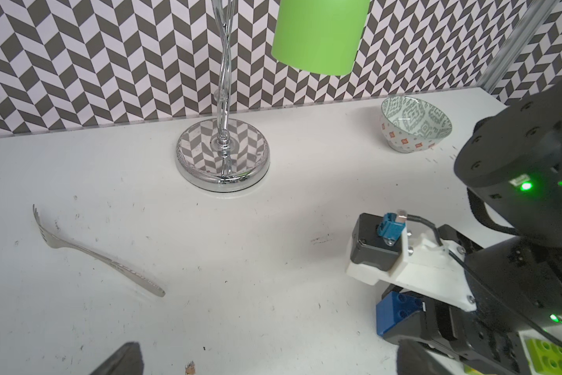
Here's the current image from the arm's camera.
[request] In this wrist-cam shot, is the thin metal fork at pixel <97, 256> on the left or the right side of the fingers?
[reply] The answer is left.
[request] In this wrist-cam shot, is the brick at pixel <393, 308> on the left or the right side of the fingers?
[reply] The answer is right.
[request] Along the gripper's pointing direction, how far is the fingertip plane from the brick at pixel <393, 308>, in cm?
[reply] Around 12.3 centimetres forward.
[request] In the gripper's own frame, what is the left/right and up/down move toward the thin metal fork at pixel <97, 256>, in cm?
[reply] It's 17.4 centimetres left and 10.1 centimetres down in the gripper's frame.
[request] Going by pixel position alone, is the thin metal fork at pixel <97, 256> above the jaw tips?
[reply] Yes.
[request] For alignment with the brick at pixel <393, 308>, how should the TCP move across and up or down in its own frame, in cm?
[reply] The sideways and vertical offset from the gripper's axis to the brick at pixel <393, 308> is 13.9 centimetres right and 12.3 centimetres down.
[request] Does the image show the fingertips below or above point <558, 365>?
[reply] In the image, the fingertips are above point <558, 365>.
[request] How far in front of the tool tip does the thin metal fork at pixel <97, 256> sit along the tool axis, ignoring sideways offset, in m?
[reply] 0.171 metres forward.
